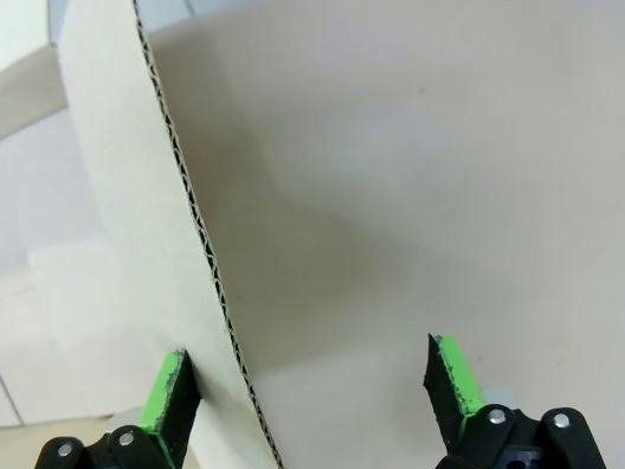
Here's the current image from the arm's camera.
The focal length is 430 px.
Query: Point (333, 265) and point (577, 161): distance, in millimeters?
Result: Estimated: 213 mm.
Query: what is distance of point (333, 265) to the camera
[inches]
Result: Somewhere near 12 in.
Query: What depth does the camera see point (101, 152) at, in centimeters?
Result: About 14 cm from the camera.
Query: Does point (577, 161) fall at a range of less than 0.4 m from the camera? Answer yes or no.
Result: yes
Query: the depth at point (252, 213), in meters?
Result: Depth: 0.30 m.
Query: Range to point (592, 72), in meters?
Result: I'd say 0.28 m.
